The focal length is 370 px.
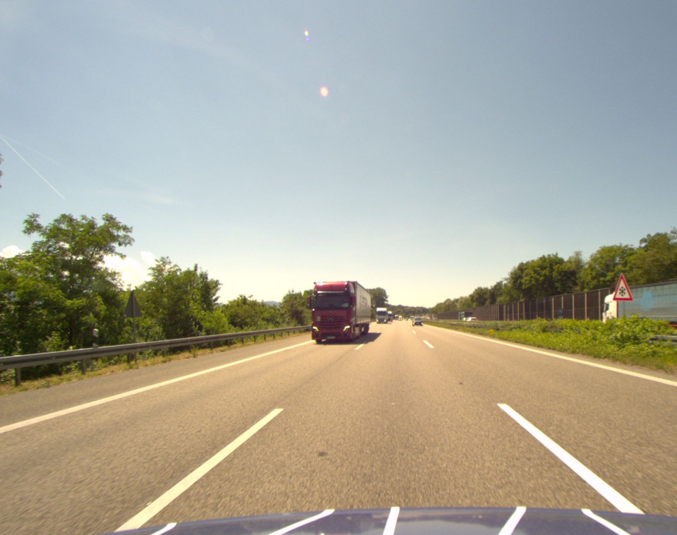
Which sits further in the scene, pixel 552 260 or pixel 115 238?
pixel 552 260

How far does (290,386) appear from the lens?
917 centimetres

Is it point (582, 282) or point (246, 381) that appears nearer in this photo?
point (246, 381)

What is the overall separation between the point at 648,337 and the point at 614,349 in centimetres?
106

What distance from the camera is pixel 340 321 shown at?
74.1 feet

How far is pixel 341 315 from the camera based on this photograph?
22650 mm

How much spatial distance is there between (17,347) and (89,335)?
2.31m

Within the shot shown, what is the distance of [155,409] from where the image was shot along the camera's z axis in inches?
297

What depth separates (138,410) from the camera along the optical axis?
745 cm

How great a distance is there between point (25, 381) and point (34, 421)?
6945mm

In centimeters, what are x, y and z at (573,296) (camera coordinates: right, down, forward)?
(3815, 446, 5489)

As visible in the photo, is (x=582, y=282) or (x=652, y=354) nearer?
(x=652, y=354)

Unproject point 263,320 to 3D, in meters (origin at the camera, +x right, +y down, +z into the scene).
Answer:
(-7.23, 5.60, 39.05)

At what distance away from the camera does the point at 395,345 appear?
67.6ft

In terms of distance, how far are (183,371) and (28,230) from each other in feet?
32.1

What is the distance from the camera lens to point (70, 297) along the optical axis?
54.8ft

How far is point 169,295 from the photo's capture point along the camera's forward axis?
23.3 meters

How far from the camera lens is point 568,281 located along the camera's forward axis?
6274 cm

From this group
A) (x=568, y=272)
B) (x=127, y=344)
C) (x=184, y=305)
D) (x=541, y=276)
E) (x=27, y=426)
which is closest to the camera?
(x=27, y=426)

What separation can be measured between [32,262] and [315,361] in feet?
39.0

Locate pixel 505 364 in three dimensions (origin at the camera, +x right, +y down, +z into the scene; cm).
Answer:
(544, 312, 1105)

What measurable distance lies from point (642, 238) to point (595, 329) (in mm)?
79939

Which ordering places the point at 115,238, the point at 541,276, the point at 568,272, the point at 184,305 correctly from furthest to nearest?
the point at 541,276 > the point at 568,272 > the point at 184,305 > the point at 115,238
